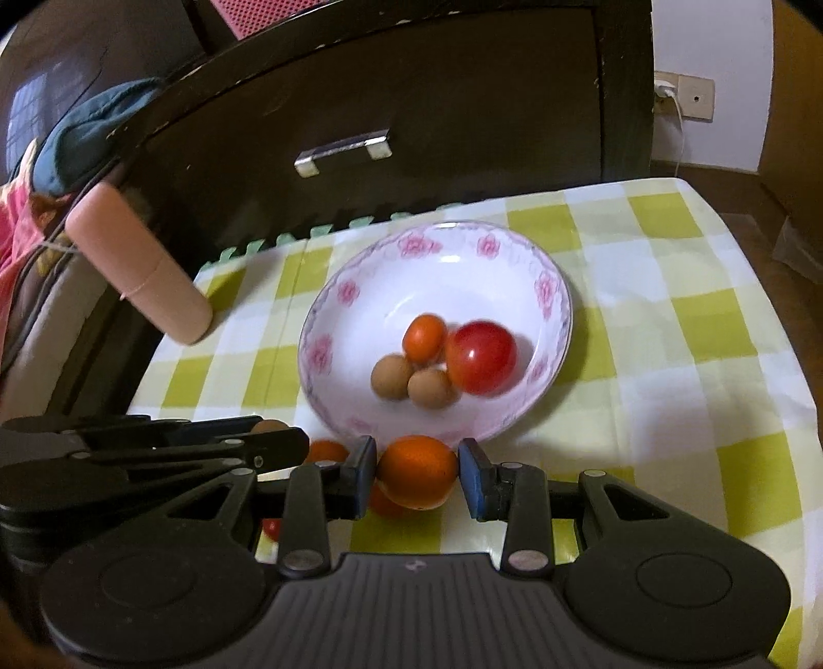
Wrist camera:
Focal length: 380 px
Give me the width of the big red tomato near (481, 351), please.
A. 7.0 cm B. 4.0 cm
B

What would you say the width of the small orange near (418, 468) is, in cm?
2.7 cm

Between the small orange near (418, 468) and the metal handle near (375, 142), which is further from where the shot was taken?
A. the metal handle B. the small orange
A

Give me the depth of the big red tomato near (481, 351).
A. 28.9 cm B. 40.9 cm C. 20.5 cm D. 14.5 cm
C

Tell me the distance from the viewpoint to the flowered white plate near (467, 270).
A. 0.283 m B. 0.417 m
A

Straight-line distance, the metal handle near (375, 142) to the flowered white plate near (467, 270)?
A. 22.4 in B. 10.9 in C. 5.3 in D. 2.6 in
C

